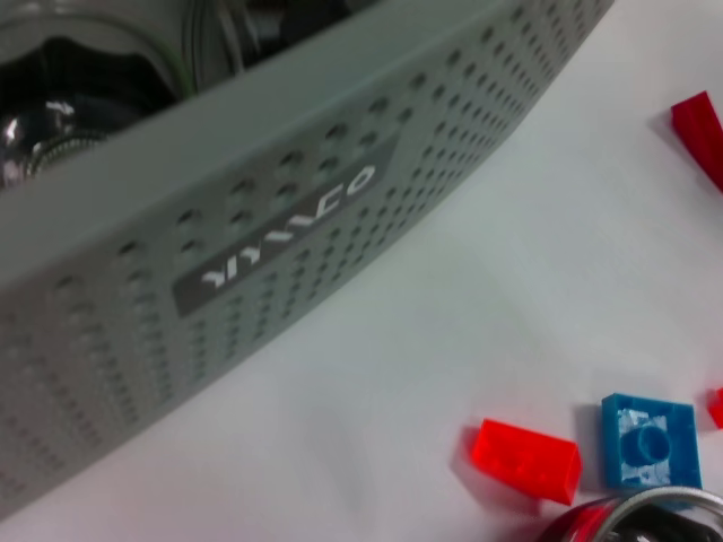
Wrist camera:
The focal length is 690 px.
Report the depth value at the spot at pixel (440, 140). Answer in centimetres. Answer: Looks like 18.4 centimetres.
which one is more distant the spot at pixel (402, 188) or the spot at pixel (266, 422) Answer: That's the spot at pixel (266, 422).
what is distance of the spot at pixel (477, 121) to the camera
Answer in centimetres. Answer: The depth is 20.4 centimetres.
Tell me the distance from the viewpoint to the spot at pixel (132, 213). Answer in centimetres. Answer: The depth is 8.2 centimetres.
Identify the one closer to the camera: the spot at pixel (691, 89) or the spot at pixel (297, 386). Answer: The spot at pixel (297, 386) is closer to the camera.
